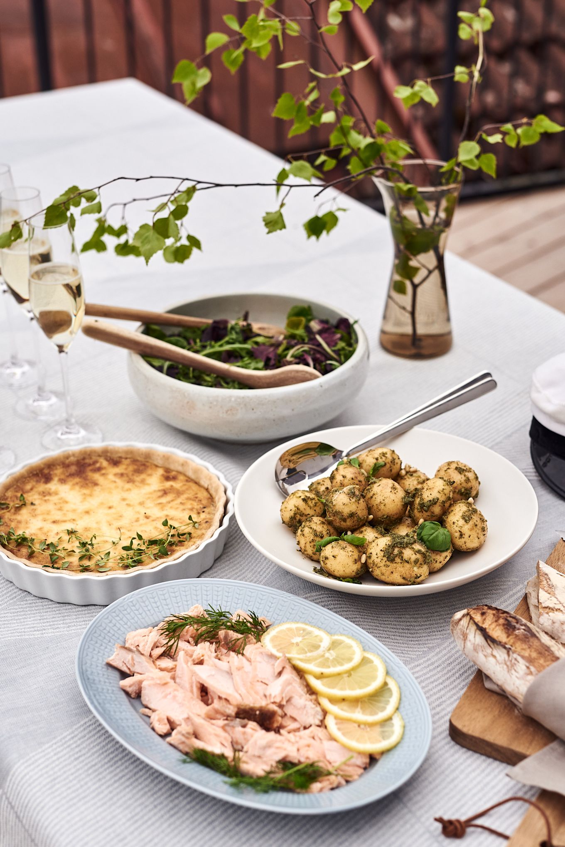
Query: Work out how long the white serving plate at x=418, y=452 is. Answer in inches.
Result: It comes to about 11.4 inches.
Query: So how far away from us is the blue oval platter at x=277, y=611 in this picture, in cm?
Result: The blue oval platter at x=277, y=611 sits about 119.4 centimetres away.
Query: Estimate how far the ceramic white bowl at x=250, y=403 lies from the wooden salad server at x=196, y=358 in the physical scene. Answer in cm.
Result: Best guess: 8.9 centimetres.
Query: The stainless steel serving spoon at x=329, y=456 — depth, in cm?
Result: Around 138.9 centimetres.
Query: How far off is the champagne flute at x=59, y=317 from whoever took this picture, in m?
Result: It's about 1.398 metres away.
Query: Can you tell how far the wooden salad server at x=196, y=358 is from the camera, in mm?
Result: About 1464 millimetres.
